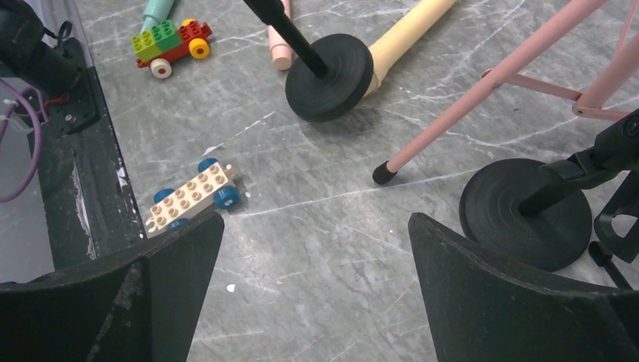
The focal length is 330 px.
| the spot at 426,26 or the spot at 523,269 nearer camera | spot at 523,269 |
| more remote of the spot at 32,254 and the spot at 613,88 | spot at 32,254 |
| the spot at 447,336 distance to camera (mm) | 104 |
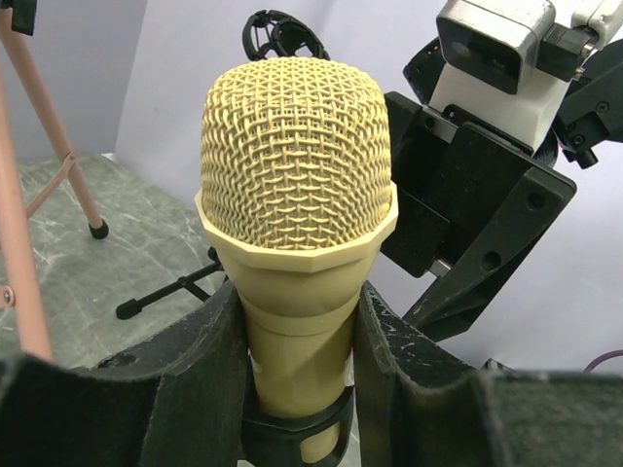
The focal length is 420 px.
| the spot at 332,82 or the spot at 78,243 nearer camera | spot at 332,82 |
| more remote of the spot at 499,285 and the spot at 270,89 | spot at 499,285 |
| the spot at 236,318 distance to camera (mm) | 108 |
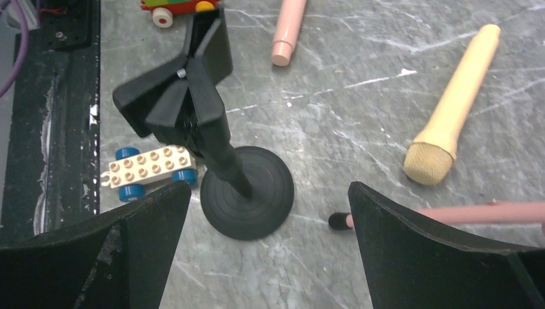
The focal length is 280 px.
| the spot at 416,76 or the spot at 247,273 nearer camera | spot at 247,273 |
| the spot at 4,144 distance to camera (mm) | 368 |
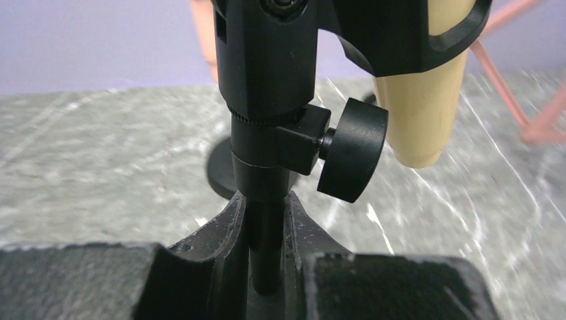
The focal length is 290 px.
| the spot at 329,247 or the spot at 510,97 nearer camera | spot at 329,247 |
| the spot at 99,64 distance to camera (mm) | 432 |
